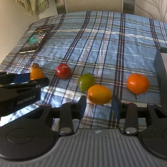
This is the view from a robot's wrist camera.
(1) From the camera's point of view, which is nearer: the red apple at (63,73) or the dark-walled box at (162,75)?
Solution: the dark-walled box
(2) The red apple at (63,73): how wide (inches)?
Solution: 1.3 in
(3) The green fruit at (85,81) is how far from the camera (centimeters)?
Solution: 18.9 cm
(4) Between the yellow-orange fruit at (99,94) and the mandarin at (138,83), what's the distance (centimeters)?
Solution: 6.4 cm
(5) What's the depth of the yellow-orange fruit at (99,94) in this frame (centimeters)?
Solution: 16.7 cm
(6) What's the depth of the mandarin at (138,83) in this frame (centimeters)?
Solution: 17.1 cm
